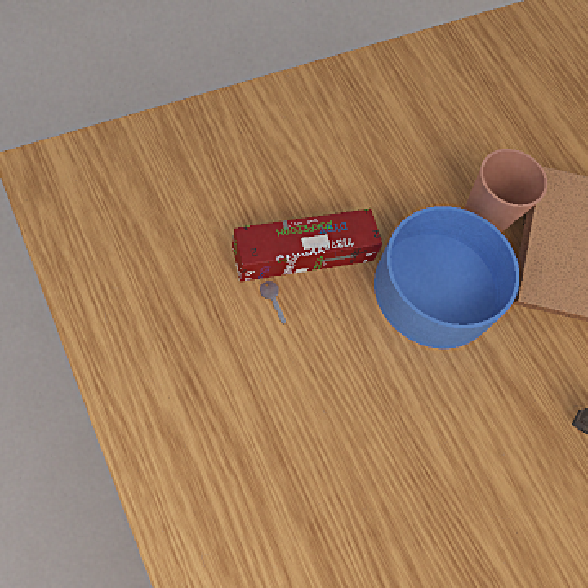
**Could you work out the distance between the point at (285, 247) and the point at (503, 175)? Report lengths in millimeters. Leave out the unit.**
280

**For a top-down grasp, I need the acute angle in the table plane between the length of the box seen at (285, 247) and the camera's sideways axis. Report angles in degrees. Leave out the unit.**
14

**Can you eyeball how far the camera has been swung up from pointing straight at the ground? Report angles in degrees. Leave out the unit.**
26

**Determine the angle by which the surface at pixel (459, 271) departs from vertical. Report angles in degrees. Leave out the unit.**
90

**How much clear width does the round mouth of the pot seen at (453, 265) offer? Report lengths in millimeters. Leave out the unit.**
138

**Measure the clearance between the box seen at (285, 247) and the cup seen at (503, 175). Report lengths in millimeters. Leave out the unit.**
119

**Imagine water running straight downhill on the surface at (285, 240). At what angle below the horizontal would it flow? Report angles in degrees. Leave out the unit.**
0

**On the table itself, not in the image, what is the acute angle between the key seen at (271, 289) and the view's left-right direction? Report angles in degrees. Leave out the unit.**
58

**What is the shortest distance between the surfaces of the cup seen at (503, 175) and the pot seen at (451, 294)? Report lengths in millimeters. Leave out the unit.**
13

